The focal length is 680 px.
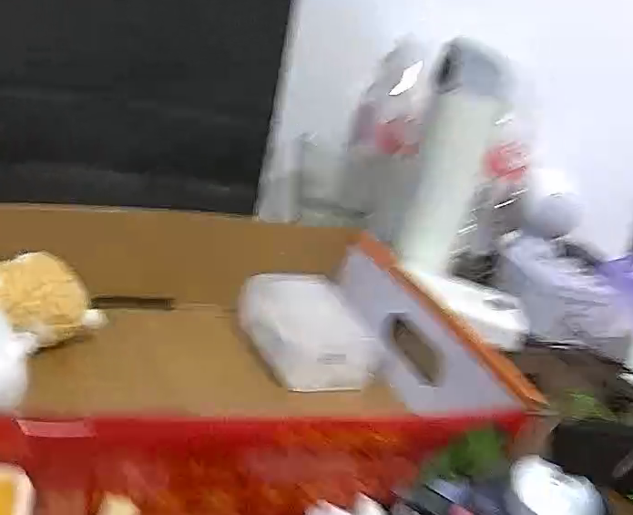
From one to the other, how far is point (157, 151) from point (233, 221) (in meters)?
0.128

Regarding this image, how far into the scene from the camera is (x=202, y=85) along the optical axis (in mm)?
555

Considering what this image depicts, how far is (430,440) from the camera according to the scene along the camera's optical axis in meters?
0.312

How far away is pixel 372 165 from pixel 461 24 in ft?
0.644

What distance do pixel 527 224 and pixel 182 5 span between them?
451 mm

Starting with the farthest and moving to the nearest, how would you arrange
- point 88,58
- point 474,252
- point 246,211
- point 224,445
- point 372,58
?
point 474,252 > point 372,58 > point 246,211 > point 88,58 > point 224,445

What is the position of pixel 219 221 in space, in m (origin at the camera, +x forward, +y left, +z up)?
(0.478, 0.068, 0.026)

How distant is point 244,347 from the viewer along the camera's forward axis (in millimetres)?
458

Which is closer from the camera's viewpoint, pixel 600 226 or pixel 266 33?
pixel 266 33

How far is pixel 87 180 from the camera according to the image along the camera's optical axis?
55.7cm

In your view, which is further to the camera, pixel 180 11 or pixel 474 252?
pixel 474 252

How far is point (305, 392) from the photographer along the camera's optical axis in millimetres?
425

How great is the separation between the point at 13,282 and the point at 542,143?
64.0 centimetres

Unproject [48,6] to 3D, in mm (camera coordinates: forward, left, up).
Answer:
(498, 203, 212)

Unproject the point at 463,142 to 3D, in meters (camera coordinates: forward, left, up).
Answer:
(0.600, -0.133, 0.105)

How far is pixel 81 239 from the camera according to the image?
442 mm

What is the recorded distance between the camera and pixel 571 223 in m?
0.763

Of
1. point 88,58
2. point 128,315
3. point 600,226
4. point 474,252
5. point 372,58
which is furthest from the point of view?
point 600,226

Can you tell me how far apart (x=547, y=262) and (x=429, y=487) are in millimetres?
390

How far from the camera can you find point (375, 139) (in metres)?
0.687

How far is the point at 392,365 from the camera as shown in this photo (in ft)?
1.512

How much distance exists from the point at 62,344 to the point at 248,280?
0.445 feet

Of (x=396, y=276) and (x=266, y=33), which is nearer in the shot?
(x=396, y=276)
